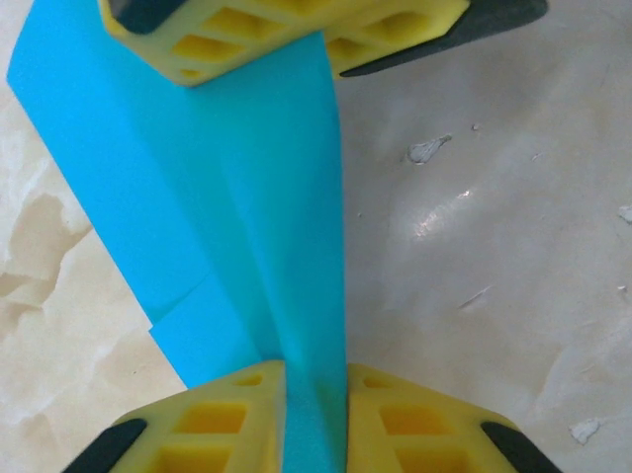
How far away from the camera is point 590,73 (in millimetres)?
104

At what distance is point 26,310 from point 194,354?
2.59 inches

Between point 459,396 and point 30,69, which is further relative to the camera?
point 30,69

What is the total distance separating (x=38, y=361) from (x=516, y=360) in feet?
0.477

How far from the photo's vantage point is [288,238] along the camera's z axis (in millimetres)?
82

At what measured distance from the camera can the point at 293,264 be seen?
0.273 feet

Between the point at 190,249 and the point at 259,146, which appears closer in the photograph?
the point at 259,146

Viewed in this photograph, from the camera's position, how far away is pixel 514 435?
6.1 centimetres

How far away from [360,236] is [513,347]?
0.049 metres

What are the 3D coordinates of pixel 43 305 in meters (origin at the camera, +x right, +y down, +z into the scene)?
(-0.091, 0.023, 0.126)

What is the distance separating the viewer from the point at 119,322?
0.396 feet

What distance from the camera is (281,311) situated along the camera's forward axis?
3.32 inches

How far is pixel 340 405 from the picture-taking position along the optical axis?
0.276 feet

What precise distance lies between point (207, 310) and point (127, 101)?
0.063 metres

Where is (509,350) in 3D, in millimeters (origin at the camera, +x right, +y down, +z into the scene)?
(50, 29, 100)

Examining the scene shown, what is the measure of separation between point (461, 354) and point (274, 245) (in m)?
0.059

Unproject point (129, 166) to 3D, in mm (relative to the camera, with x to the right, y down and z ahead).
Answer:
(-55, -21, 113)

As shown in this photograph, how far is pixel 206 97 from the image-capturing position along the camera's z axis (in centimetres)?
7.5

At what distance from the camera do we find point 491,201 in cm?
10.5

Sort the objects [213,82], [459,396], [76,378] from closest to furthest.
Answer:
[213,82]
[459,396]
[76,378]

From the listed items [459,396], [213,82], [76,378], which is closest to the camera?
[213,82]

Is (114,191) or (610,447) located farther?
(114,191)
